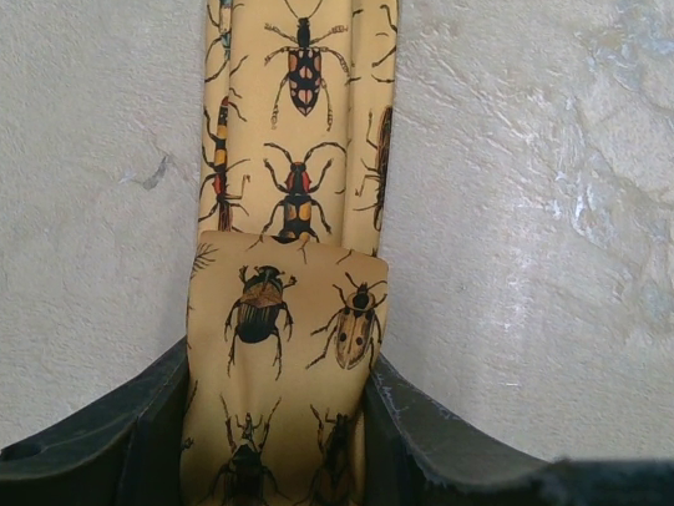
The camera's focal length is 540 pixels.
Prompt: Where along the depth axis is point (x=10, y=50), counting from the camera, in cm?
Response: approx. 15.8 centimeters

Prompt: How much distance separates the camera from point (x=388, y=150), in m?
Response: approx. 0.159 meters

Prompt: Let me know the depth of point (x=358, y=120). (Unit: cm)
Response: approx. 15.6 centimeters

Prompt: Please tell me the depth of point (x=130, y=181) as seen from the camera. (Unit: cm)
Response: approx. 15.6 centimeters

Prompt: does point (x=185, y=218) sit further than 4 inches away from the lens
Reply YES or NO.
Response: YES

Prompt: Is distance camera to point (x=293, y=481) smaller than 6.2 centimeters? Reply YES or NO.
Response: NO

